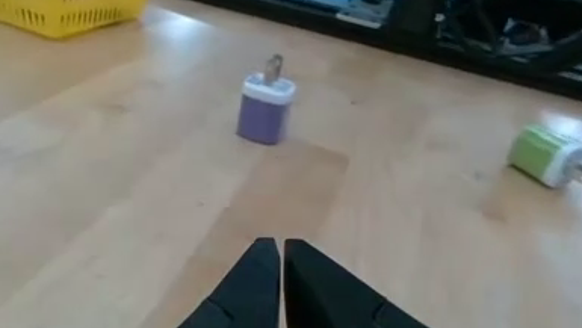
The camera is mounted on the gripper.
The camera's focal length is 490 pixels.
greater camera distance (point (41, 43), the purple charger plug at (265, 108))	point (41, 43)
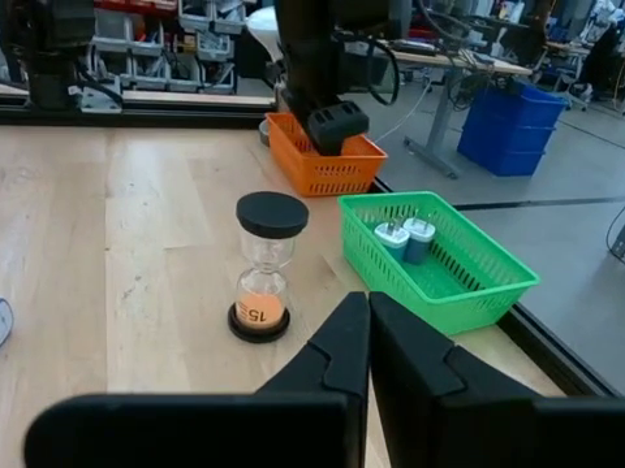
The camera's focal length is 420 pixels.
greater camera distance (point (383, 124), point (195, 152))	point (383, 124)
